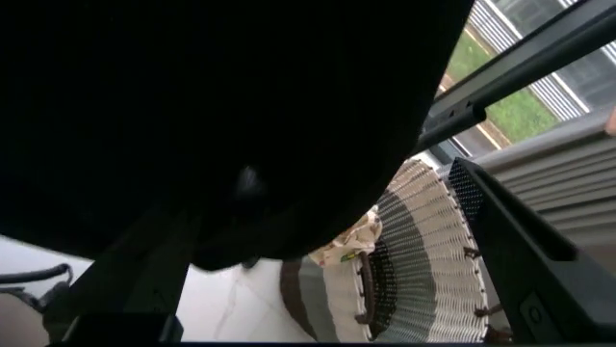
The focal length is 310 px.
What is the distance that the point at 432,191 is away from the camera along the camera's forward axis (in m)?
0.825

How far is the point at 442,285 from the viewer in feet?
2.733

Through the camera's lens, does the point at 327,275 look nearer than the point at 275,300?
Yes

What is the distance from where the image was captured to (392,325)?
35.86 inches

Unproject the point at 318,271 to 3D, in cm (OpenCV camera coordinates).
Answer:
(3.4, 24.6, 75.8)

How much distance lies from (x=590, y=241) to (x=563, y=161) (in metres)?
0.324

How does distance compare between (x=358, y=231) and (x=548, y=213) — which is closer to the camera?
(x=358, y=231)

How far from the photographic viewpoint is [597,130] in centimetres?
85.3

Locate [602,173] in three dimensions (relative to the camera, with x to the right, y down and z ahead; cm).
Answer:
(86.1, 1.1, 88.6)

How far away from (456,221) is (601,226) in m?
0.593

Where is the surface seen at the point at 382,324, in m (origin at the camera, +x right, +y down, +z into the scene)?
(0.237, 0.466, 0.933)

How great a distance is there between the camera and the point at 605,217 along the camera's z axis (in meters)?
0.947

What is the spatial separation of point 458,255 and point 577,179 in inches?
19.53

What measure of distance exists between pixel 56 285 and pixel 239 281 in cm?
45.2

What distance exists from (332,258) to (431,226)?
0.373 meters

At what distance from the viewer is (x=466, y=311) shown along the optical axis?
29.61 inches

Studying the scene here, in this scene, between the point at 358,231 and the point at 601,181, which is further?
the point at 601,181

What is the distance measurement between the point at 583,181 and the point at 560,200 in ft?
0.313

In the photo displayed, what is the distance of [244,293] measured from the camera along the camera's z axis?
3.099 feet

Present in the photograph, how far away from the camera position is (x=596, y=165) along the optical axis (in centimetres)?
88.6

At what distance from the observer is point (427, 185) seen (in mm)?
825
